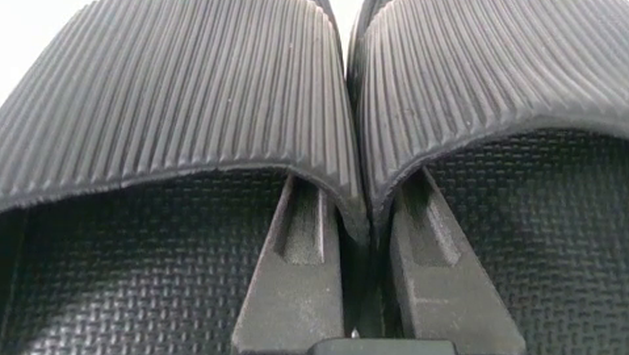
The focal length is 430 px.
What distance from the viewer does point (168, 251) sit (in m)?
0.10

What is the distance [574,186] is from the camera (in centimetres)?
10.0

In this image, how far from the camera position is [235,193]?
10.0 centimetres

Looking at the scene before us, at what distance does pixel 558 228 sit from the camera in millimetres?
97

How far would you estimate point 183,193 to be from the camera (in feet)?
0.33

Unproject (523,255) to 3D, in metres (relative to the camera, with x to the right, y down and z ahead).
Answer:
(0.047, 0.017, 0.095)

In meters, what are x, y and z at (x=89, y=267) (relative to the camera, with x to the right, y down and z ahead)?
(-0.048, 0.019, 0.093)

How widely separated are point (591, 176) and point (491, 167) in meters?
0.02

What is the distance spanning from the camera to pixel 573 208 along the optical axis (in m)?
0.10

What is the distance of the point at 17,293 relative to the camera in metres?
0.09

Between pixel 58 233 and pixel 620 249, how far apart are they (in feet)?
0.41

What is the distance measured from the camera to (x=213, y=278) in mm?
93

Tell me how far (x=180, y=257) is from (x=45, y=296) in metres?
0.03

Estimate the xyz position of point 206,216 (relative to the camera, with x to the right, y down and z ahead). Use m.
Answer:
(-0.024, 0.009, 0.098)

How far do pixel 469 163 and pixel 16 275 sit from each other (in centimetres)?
10.2

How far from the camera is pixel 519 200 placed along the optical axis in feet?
0.33
